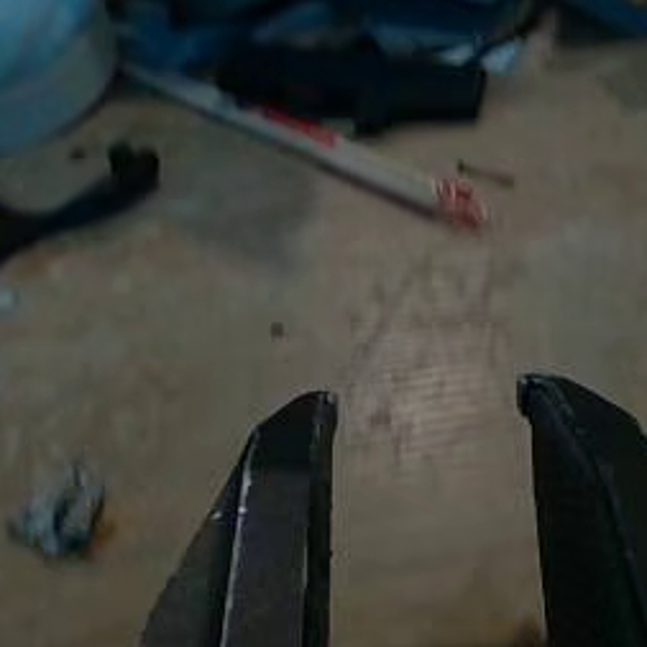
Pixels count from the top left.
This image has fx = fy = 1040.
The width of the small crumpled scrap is 2.0 centimeters.
